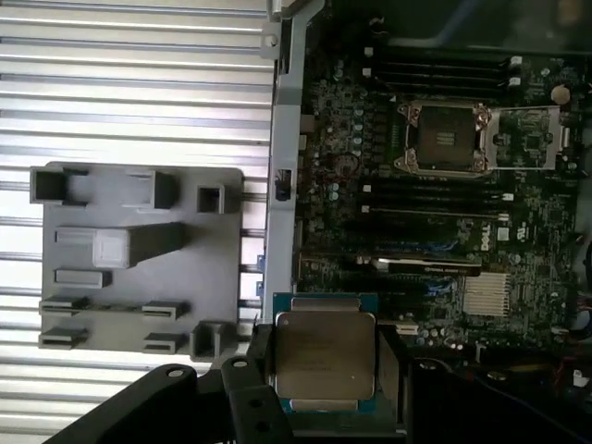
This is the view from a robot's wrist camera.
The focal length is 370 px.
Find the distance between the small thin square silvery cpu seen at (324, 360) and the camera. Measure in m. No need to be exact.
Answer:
0.16 metres or so.
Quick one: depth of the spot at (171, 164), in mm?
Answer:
402 millimetres, roughly.
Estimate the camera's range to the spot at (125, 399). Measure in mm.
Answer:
89 millimetres.
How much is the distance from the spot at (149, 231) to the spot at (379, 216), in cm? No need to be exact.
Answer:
Somewhere around 22 centimetres.
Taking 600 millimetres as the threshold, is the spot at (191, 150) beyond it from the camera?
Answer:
No.
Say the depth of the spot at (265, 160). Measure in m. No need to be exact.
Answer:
Around 0.40 metres.
